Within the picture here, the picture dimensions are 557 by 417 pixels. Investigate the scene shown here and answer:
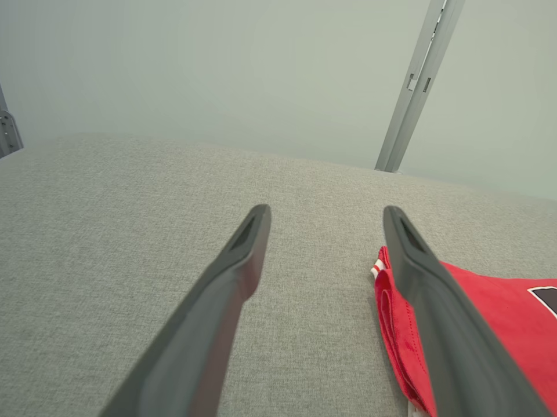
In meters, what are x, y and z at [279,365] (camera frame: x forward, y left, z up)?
(0.192, -0.001, -0.105)

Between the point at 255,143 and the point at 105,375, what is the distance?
0.644 metres

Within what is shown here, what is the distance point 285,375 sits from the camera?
0.615 ft

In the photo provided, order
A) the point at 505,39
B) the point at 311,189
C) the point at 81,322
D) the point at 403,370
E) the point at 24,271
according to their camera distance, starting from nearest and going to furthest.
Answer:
1. the point at 403,370
2. the point at 81,322
3. the point at 24,271
4. the point at 311,189
5. the point at 505,39

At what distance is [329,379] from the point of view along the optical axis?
18.7 centimetres

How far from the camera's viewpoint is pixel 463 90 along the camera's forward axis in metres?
0.644

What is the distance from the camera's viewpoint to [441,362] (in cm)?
5.7

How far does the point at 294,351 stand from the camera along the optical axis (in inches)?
7.82

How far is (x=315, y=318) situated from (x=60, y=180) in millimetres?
314

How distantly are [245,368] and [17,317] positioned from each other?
15.6cm

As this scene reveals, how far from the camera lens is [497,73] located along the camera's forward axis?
61.5 cm

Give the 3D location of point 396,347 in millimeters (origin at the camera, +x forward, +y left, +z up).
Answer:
(191, -83, -98)

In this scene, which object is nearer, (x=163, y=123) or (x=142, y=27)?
(x=142, y=27)

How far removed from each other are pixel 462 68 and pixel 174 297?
0.773m

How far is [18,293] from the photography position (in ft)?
0.707

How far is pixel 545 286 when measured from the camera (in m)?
0.230

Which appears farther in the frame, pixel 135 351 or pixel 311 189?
pixel 311 189

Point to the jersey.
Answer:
(501, 324)
